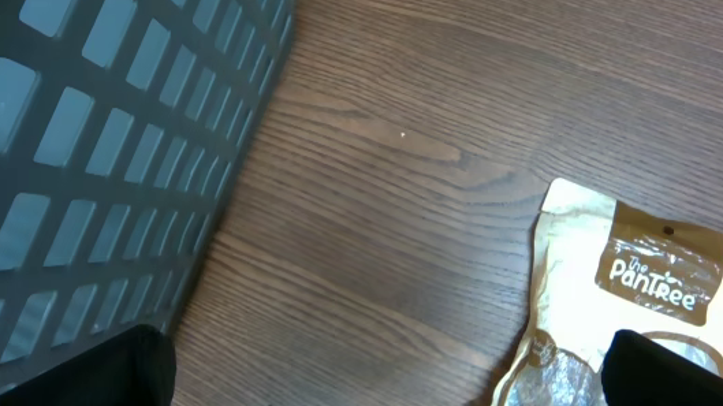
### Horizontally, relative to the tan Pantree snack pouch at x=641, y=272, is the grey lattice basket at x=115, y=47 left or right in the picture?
left

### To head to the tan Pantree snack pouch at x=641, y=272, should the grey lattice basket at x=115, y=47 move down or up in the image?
down

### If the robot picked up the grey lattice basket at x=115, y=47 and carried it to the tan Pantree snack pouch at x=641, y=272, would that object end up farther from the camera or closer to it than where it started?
farther

